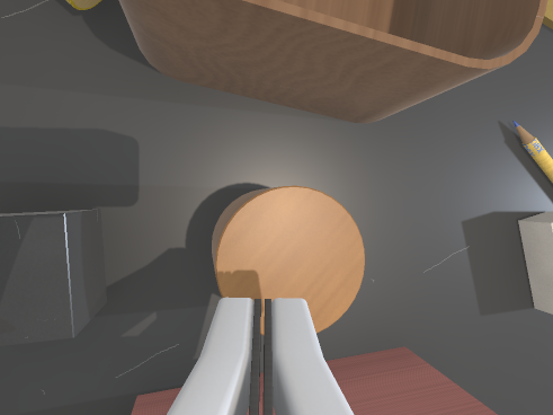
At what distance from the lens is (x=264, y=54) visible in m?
0.124

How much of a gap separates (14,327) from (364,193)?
0.534ft

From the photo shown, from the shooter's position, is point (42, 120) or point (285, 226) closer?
point (285, 226)

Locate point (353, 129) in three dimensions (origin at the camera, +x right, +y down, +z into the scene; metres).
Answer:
(0.041, -0.042, 0.188)

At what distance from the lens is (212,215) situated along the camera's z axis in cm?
17.4

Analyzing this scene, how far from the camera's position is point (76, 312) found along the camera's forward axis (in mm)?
125

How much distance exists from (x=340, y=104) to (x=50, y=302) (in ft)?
0.464

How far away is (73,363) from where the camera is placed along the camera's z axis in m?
0.163

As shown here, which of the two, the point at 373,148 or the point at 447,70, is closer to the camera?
the point at 447,70

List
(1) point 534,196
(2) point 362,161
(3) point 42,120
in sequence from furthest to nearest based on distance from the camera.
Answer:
(1) point 534,196, (2) point 362,161, (3) point 42,120

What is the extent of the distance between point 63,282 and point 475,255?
0.210 m

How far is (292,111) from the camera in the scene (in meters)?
0.181

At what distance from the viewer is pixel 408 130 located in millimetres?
195

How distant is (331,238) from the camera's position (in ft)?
0.436

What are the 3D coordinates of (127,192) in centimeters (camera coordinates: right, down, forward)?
(-7.1, -0.7, 16.6)

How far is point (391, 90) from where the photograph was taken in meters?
0.137

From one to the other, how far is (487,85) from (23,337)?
0.254 m

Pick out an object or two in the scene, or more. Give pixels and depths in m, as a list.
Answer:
- cylinder (290, 250): 0.130 m
- block (544, 259): 0.201 m
- pen (541, 157): 0.207 m
